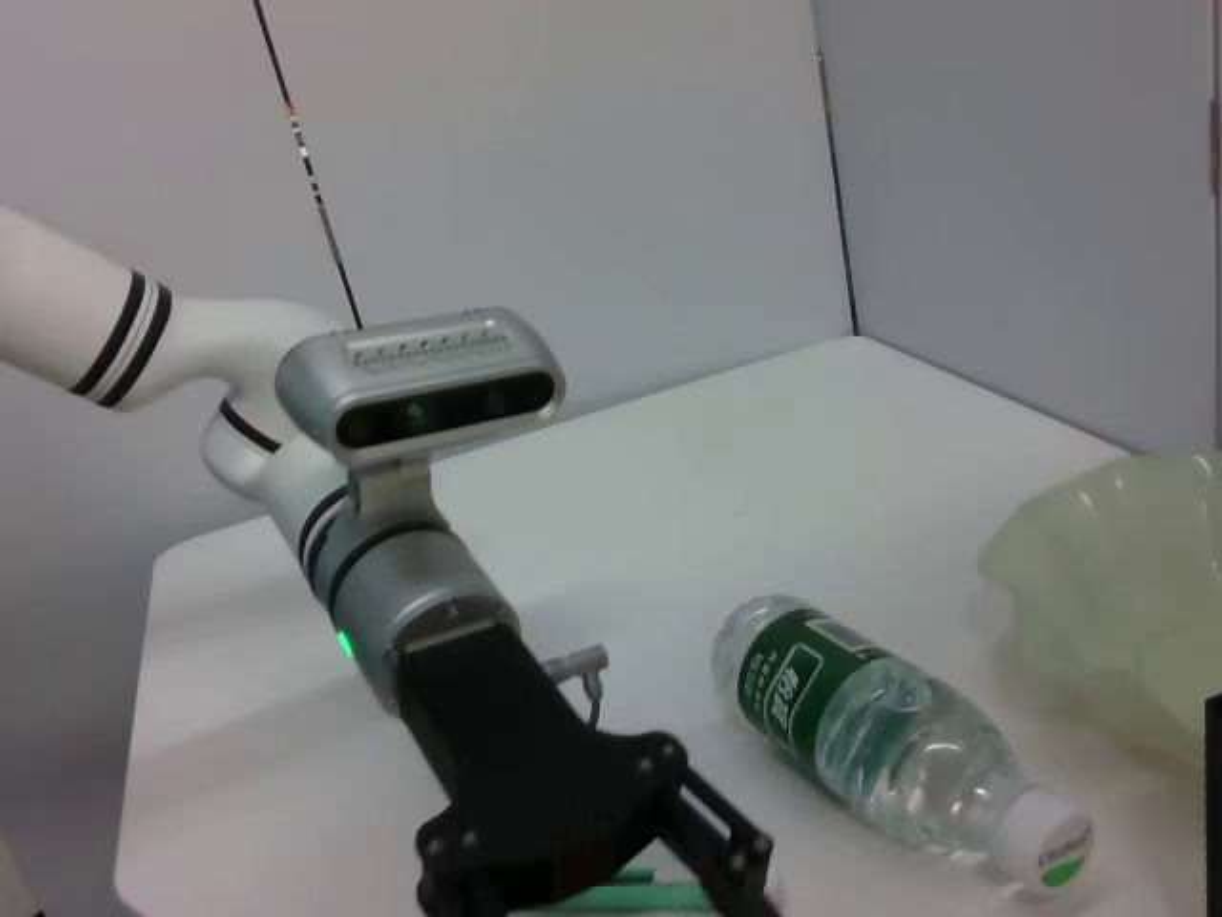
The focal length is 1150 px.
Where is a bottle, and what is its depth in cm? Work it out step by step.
Pixel: (881, 734)
Opposite edges: (725, 622), (1076, 874)
Size in the image = sqrt((1076 - 725)**2 + (874 - 622)**2) = 432 px
Actual size ~ 17.6 cm
Distance from the camera = focal length * actual size / size in the image = 1150 * 17.6 / 432 = 46.9 cm
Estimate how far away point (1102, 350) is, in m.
0.704
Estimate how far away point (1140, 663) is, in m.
0.514
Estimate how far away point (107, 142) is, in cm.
78.4
